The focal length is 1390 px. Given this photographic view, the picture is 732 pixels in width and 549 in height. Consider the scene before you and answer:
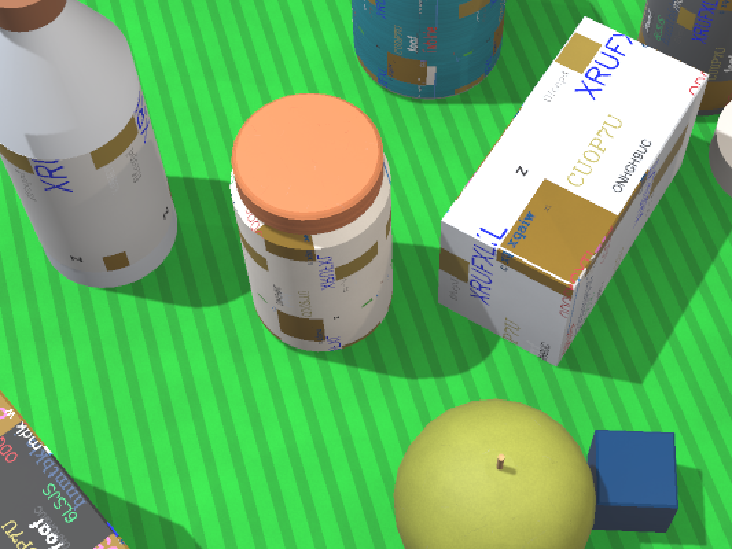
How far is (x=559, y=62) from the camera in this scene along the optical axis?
60.1cm

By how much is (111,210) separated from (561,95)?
0.642 ft

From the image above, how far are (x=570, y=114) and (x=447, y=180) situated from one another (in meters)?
0.091

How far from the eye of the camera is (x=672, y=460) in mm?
556

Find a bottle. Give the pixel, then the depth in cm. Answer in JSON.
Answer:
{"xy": [70, 122], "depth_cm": 52.9}

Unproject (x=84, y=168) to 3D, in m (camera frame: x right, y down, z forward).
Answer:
(-0.111, -0.042, 0.553)

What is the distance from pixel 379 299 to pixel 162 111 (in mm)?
162

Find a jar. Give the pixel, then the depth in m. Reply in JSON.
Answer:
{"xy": [315, 220], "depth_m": 0.519}

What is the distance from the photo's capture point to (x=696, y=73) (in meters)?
0.597

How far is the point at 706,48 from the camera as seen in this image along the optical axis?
623 millimetres

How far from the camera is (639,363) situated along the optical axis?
0.613 metres

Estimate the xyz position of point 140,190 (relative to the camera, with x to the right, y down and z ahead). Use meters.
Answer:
(-0.095, -0.035, 0.590)

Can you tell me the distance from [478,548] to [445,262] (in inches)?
5.29

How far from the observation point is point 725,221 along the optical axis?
646 millimetres

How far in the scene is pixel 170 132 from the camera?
0.678 m

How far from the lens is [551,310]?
0.573 m
